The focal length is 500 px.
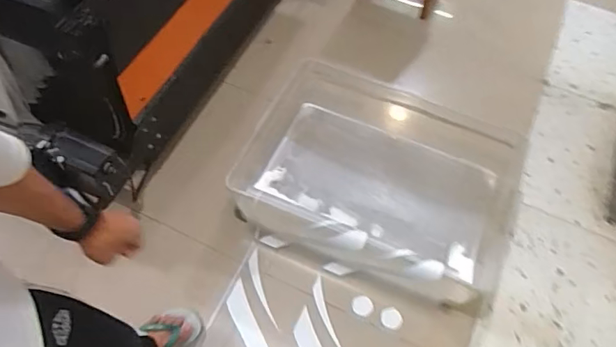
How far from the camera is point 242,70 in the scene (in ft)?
6.557

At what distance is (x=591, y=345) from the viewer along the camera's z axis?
145.5cm

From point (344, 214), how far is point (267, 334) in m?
0.456

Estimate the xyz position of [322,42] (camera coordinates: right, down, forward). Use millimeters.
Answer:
(60, -550, 2112)

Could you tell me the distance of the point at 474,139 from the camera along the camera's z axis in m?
1.694

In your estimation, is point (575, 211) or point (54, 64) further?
point (575, 211)

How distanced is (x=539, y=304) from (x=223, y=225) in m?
0.983

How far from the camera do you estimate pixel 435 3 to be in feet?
7.340

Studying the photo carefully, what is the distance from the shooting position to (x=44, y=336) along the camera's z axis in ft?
2.074

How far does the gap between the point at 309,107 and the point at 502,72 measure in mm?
839

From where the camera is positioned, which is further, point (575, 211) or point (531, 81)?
point (531, 81)

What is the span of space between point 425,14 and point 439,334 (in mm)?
1420

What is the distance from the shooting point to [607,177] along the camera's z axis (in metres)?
1.792

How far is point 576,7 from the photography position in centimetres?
226.3

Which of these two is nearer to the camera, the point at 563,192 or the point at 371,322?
the point at 371,322

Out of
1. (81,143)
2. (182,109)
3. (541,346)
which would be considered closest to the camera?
(81,143)

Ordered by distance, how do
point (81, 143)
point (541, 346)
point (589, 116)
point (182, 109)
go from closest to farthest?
point (81, 143), point (541, 346), point (182, 109), point (589, 116)

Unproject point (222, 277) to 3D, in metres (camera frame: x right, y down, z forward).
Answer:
(-0.248, 0.303, 1.459)

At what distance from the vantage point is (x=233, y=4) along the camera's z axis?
1.769 meters

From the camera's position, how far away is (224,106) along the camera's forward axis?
1.892 m

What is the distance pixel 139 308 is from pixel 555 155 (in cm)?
150.8

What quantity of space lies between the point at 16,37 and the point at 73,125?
0.390 meters

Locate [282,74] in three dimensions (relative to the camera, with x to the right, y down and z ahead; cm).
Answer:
(-10.0, -39.0, 197.2)
